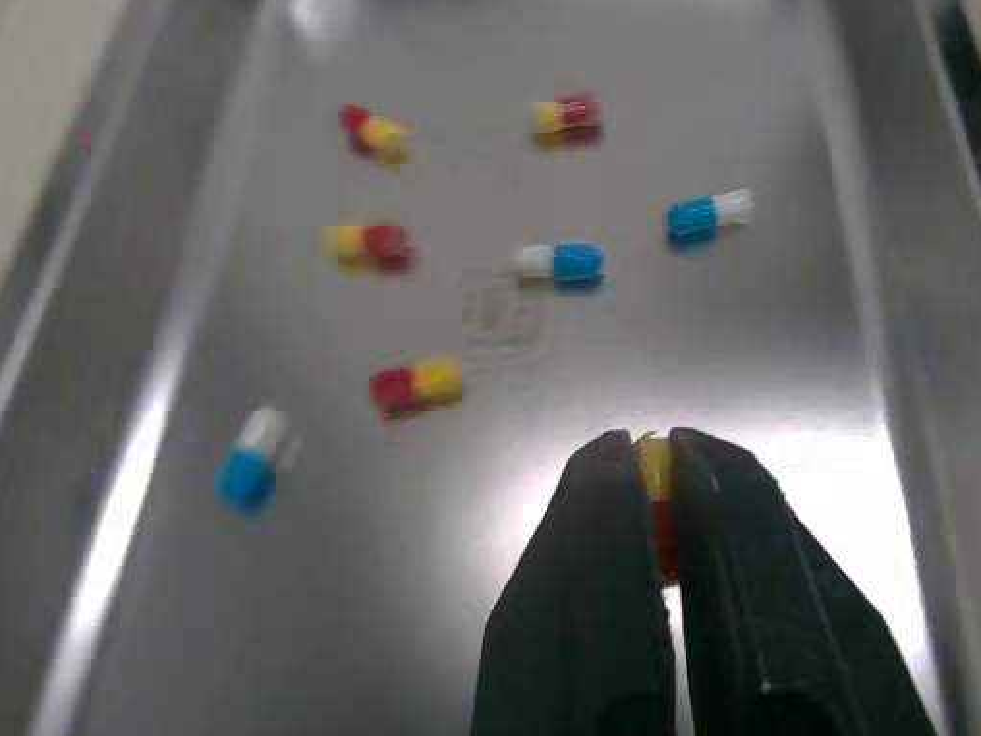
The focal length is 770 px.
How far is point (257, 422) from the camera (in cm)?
16.1
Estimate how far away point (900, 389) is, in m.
0.157
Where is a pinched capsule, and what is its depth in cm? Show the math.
Location: (423, 385)
Endpoints: (371, 395), (460, 377)
Span in pixels = √((460 - 371)² + (395 - 377)²) = 91 px
True span ≈ 1.9 cm
Depth = focal length · true span / span in pixels = 770 · 1.9 / 91 = 16.1 cm
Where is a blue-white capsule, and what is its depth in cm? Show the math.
Location: (570, 263)
Endpoints: (512, 265), (603, 265)
Span in pixels = 603 - 512 = 91 px
True span ≈ 2.1 cm
Depth = focal length · true span / span in pixels = 770 · 2.1 / 91 = 17.8 cm
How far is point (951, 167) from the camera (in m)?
0.164
